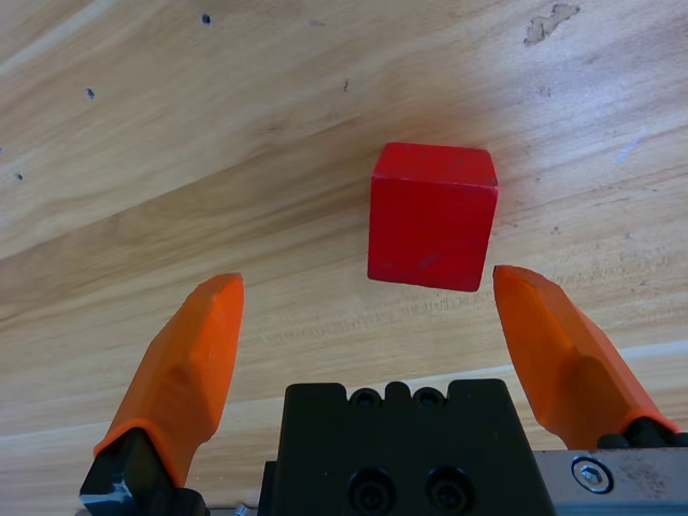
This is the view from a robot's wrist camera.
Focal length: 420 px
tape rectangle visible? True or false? false
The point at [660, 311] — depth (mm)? 180 millimeters
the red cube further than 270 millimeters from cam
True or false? false
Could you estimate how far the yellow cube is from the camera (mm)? I can't tell, because I don't see any yellow cube.
